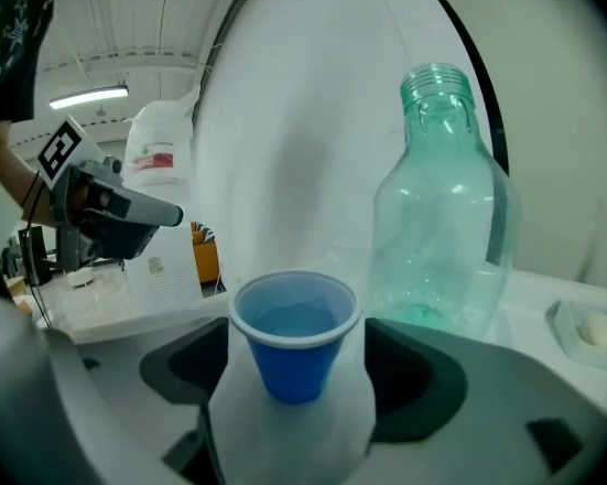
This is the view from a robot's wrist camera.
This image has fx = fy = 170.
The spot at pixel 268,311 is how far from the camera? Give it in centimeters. About 11.5 cm.
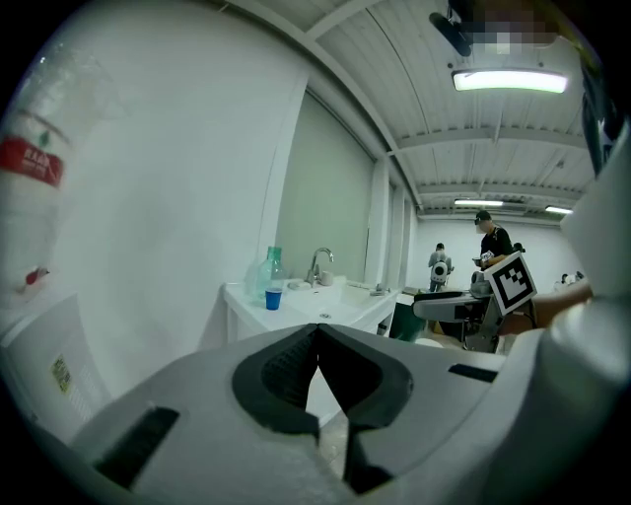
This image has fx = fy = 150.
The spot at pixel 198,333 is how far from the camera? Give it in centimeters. About 52.8 cm.
